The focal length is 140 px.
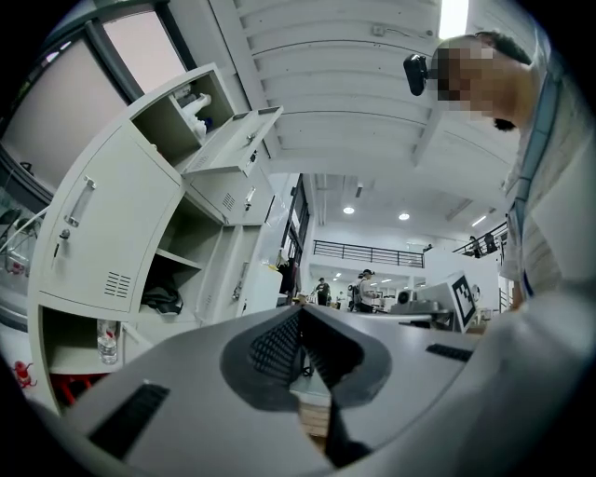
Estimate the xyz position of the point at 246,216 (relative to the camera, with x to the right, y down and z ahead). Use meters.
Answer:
(-0.300, -0.129, 0.775)

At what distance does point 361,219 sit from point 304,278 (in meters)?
3.68

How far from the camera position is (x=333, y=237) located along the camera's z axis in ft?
20.03

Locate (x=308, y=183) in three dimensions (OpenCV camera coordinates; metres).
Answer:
(0.359, -1.987, 4.783)

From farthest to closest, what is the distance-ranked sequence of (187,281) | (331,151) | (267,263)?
(331,151), (267,263), (187,281)

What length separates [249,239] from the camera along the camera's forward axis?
0.52 m

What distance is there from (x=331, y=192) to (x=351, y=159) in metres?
3.91

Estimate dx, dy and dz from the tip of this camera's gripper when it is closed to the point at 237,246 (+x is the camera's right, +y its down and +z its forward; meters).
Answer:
(-0.248, -0.024, 0.412)

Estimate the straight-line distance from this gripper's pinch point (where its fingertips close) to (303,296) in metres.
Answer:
4.92

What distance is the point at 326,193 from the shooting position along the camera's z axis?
542.5cm

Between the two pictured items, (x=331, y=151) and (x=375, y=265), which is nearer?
(x=331, y=151)

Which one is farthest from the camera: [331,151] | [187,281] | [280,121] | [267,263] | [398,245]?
[398,245]

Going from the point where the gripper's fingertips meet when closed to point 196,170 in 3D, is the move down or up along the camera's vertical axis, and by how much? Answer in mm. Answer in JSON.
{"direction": "up", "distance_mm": 263}

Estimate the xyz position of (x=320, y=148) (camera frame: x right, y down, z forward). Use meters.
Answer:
(0.298, -1.214, 1.686)

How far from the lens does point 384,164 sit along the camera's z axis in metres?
1.49

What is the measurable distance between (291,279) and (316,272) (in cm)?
366.4

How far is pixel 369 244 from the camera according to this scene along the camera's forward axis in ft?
19.14

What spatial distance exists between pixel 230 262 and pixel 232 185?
0.38m

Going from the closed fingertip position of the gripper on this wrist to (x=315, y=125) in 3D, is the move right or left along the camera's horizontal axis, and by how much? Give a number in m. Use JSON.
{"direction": "right", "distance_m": 0.189}

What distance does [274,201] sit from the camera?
115.4cm

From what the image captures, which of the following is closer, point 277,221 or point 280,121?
point 277,221

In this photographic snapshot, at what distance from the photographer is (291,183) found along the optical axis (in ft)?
9.09

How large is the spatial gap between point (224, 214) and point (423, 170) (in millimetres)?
2176

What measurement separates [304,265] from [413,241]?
524.8cm

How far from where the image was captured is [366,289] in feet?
9.73

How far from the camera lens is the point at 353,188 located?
191.72 inches

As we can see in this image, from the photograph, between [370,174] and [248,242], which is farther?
[370,174]
